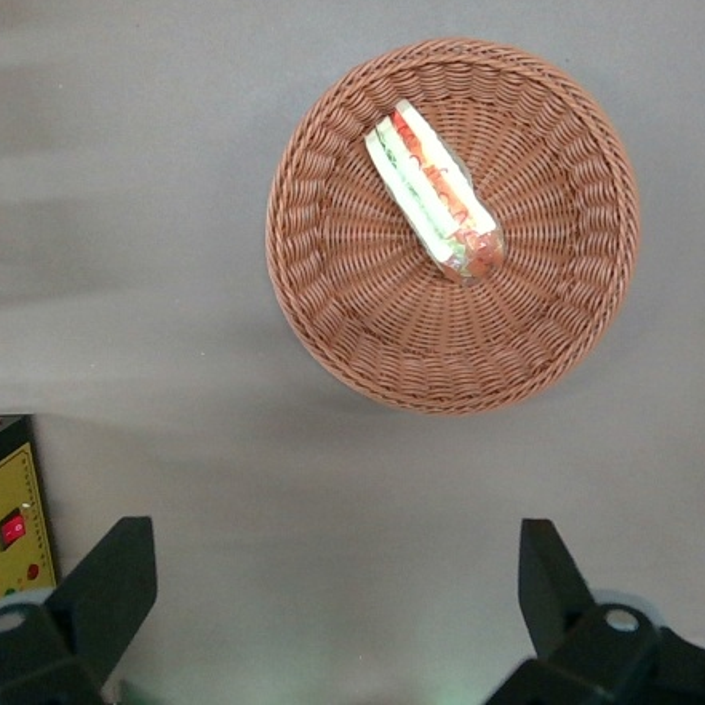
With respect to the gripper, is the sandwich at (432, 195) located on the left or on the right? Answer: Right, no doubt.
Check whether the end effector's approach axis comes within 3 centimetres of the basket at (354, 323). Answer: Yes
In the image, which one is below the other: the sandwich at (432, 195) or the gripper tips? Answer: In the image, the gripper tips are below the sandwich at (432, 195).
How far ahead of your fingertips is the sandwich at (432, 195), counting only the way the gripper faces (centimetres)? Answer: Approximately 29.0 centimetres.
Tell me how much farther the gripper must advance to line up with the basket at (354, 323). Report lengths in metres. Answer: Close to 0.386 metres.
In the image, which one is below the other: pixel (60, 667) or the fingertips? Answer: In the image, pixel (60, 667) is below the fingertips.
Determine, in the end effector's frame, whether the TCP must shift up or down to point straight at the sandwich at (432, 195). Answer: The gripper should go up.
